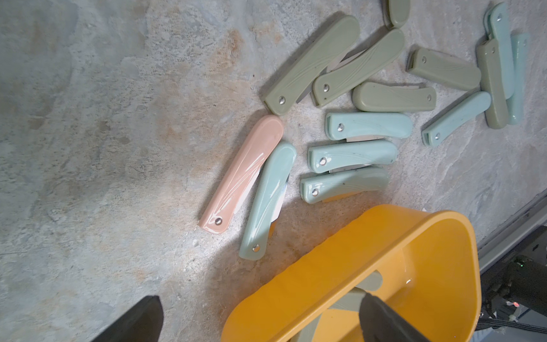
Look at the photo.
I'd like the distance from the camera to the teal knife located at (268, 199).

From the viewpoint of this photo, the teal knife located at (268, 199) is 6.8 in away.

Between the teal knife located at (268, 199) and the point at (123, 188), how far is it?

A string stretched from the point at (123, 188) to the teal knife located at (268, 199) would measure 4.1 in.

What is the distance between the camera and the pink knife located at (242, 173)?

The distance between the lens and the pink knife located at (242, 173) is 6.3 in.

The point at (268, 208) — depth?

The image puts the point at (268, 208) at a depth of 6.9 in.

The point at (482, 124) and the point at (268, 208): distance?

The point at (482, 124) and the point at (268, 208) sit about 11.4 in from each other.

What's the spatial distance between the pink knife located at (242, 173) and the point at (478, 166)?

Measured in 3D, the distance from the pink knife located at (242, 173) to the point at (478, 166) is 12.3 in.

Which is closer to the camera if you compare the point at (482, 124) and the point at (81, 333)?

Of the point at (482, 124) and the point at (81, 333), the camera is closer to the point at (81, 333).

Estimate how far from the lens the point at (478, 166) is.

The scene depth at the point at (478, 166) is 11.4 in.

